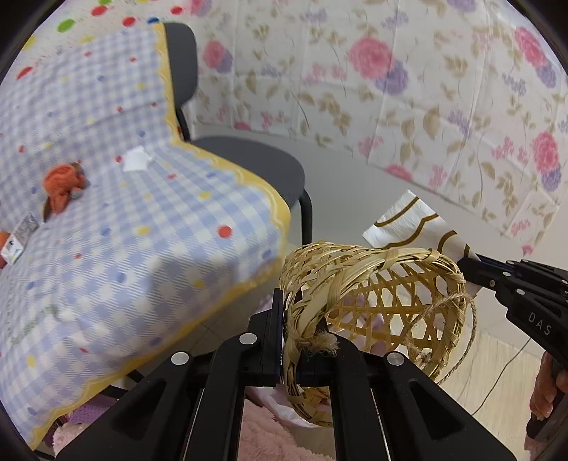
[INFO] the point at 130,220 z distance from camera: 227 millimetres.
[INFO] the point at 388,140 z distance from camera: 448 millimetres.
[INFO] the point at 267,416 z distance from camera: 243 millimetres.
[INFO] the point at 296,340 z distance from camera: 71 millimetres.
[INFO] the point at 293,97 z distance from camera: 501 millimetres.
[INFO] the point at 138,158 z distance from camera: 350 millimetres.
